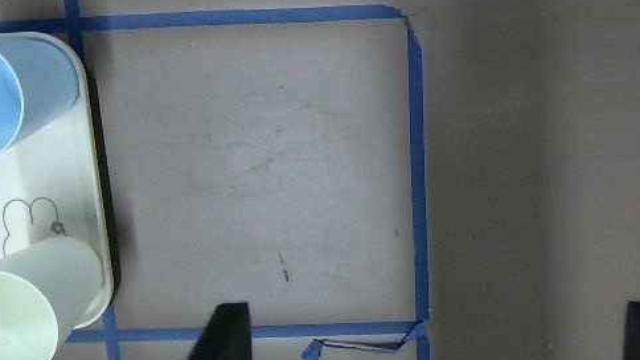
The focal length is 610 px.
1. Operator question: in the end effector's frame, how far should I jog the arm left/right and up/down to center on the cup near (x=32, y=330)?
27.0 centimetres to the left, then 13.8 centimetres down.
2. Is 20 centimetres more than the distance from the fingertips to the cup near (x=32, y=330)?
No.
